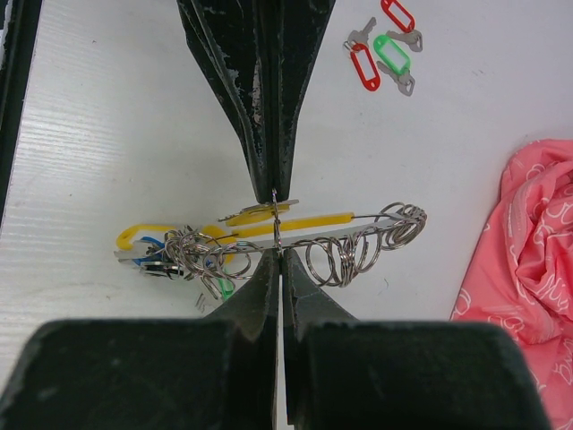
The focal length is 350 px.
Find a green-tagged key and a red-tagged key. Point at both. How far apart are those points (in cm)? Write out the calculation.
Green-tagged key: at (389, 51), depth ≈ 36.8 cm
Red-tagged key: at (361, 55), depth ≈ 35.1 cm
Gap across the image ≈ 3.6 cm
Depth gap = 36.8 − 35.1 = 1.7 cm
Straight-line distance = √(gap across the image² + depth gap²) = √(3.6² + 1.7²) = 4.0 cm
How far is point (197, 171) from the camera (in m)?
0.267
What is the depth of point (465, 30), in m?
0.431
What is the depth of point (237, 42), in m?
0.097
